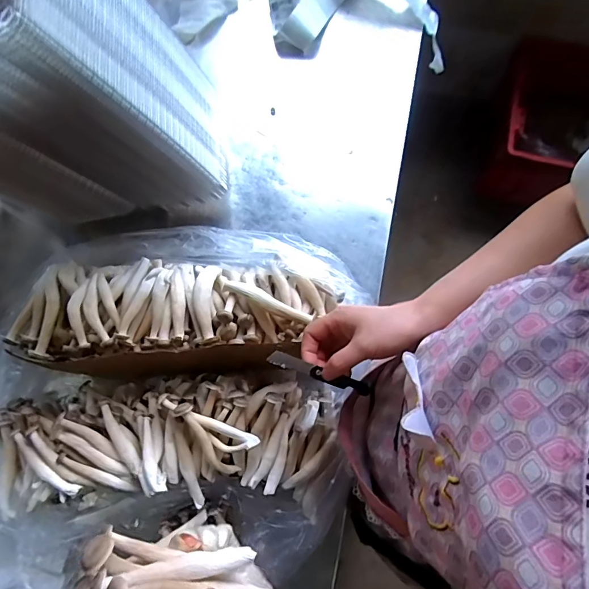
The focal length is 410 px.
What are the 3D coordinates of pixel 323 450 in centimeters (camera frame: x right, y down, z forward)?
(3.5, 19.3, 50.6)

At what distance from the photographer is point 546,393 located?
22.7 centimetres

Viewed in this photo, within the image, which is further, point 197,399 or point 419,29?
point 419,29

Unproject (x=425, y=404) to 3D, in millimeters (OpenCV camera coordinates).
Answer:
(101, 84, 315)

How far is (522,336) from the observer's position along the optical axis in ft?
0.798

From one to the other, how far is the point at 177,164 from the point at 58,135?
0.408 feet

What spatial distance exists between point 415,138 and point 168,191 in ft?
3.544

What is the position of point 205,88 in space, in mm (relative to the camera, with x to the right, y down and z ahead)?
(-122, -280, 557)

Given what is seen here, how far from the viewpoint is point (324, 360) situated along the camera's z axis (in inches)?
16.96

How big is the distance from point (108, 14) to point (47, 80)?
97 millimetres

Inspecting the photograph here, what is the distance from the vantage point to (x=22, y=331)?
524 millimetres

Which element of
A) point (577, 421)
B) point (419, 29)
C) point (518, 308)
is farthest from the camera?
point (419, 29)

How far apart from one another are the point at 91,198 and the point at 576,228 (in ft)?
1.836

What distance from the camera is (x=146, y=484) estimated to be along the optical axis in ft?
1.494

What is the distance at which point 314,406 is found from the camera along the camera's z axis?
522 millimetres

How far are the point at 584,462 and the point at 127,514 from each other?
517mm

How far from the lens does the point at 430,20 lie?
70.1 cm

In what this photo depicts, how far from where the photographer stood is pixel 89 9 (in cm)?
36.2

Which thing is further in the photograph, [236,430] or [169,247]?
[169,247]

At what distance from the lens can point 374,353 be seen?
15.09 inches

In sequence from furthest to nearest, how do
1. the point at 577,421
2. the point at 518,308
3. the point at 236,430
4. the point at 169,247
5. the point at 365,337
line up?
the point at 169,247 > the point at 236,430 > the point at 365,337 > the point at 518,308 > the point at 577,421

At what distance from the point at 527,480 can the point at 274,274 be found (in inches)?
14.75

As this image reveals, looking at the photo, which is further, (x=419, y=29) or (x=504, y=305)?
(x=419, y=29)
